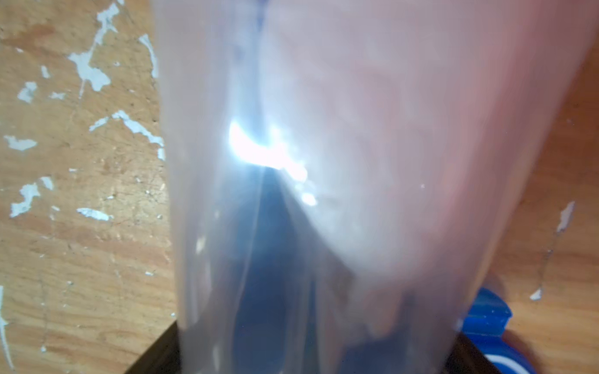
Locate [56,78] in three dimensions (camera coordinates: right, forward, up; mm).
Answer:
(-97, 118, 41)

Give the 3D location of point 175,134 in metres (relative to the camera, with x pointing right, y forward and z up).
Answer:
(-0.049, 0.117, 0.020)

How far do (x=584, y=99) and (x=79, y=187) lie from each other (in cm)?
20.1

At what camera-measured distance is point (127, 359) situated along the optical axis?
0.16 metres

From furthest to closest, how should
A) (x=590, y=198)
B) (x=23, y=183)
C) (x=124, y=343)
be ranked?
(x=124, y=343) > (x=23, y=183) > (x=590, y=198)

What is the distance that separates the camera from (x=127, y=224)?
0.14 m

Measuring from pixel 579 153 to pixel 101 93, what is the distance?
0.18m

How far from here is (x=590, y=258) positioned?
0.369 ft

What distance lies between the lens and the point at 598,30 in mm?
88

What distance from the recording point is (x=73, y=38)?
112 millimetres

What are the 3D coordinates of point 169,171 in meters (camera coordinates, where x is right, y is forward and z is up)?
(-0.053, 0.123, 0.007)

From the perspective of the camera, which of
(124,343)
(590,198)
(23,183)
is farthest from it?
(124,343)

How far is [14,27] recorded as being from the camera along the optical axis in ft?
0.37

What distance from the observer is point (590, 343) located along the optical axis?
125 mm

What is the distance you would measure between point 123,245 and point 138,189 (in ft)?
0.09

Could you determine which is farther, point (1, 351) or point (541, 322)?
point (1, 351)

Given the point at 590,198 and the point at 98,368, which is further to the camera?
the point at 98,368

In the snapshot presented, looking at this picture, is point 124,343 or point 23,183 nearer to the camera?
point 23,183

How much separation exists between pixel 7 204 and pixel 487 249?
21.0 centimetres

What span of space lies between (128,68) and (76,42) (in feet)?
0.07

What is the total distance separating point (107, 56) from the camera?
11.2 centimetres

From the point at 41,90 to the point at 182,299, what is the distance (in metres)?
0.10

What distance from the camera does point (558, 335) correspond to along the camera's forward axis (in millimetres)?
125
